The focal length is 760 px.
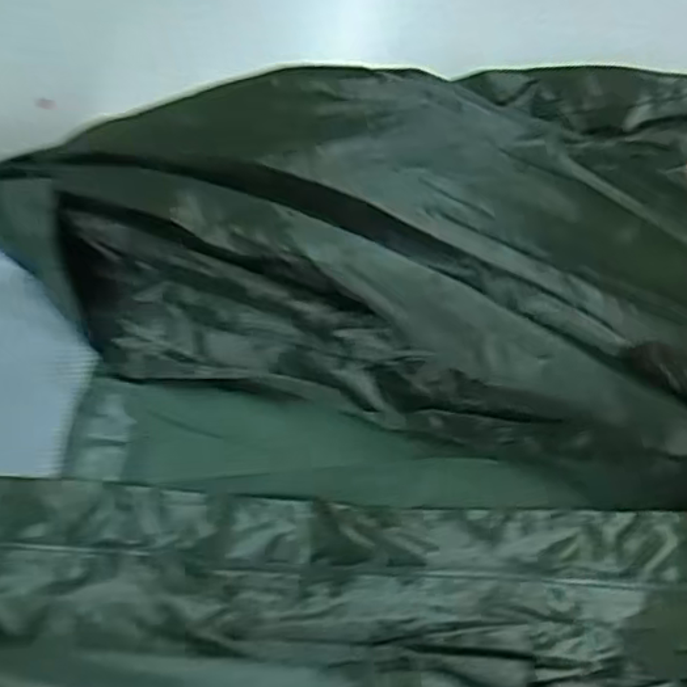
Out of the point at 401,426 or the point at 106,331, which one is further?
the point at 106,331

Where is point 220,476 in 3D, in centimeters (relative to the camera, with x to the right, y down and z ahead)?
(-6.6, 7.1, 43.9)

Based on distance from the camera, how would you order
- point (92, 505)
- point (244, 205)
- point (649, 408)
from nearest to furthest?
point (649, 408) < point (244, 205) < point (92, 505)

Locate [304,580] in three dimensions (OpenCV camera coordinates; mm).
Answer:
(-19, 122, 424)

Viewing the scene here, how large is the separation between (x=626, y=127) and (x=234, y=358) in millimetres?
275

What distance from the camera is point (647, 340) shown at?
1.143 ft

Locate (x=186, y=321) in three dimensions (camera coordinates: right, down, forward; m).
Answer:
(-0.092, -0.014, 0.465)

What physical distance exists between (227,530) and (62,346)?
0.146 meters

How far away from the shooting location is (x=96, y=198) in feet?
1.469

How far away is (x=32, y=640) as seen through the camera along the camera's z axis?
421mm

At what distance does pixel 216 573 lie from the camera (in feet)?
1.416

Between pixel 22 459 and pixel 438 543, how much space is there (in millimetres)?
237

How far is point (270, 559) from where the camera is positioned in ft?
1.396

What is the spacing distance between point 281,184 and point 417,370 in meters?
0.128

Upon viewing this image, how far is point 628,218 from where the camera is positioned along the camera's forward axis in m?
0.379

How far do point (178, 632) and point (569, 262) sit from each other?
0.916ft

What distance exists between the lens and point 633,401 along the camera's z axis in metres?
0.344

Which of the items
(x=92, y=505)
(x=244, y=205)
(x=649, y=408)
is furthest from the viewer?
(x=92, y=505)

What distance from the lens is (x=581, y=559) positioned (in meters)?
0.390

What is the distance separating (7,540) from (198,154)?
23.3 cm

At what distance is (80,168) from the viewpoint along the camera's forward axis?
1.480 ft

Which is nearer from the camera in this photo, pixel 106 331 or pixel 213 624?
pixel 213 624
